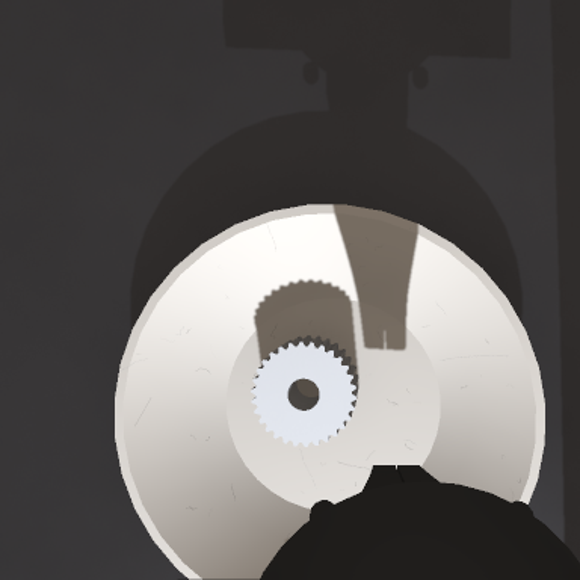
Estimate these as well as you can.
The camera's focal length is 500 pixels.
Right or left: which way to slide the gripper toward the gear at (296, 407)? Left.
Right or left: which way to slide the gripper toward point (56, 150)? Left.
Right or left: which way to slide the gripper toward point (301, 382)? Left.
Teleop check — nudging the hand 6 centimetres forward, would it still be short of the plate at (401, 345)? No.
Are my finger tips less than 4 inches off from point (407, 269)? Yes.
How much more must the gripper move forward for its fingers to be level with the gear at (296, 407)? 1.2 centimetres.
